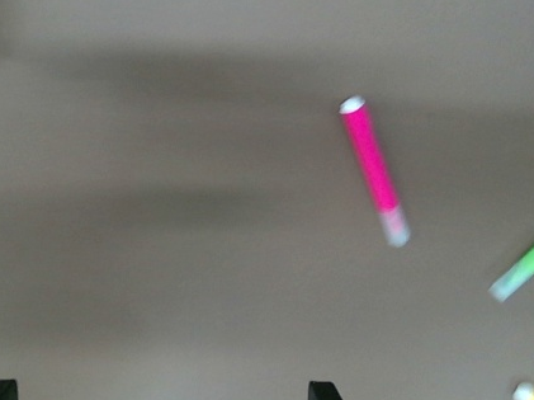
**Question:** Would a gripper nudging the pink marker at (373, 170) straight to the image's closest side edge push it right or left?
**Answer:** right

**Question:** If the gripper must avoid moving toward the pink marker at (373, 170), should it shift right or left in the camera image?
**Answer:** left

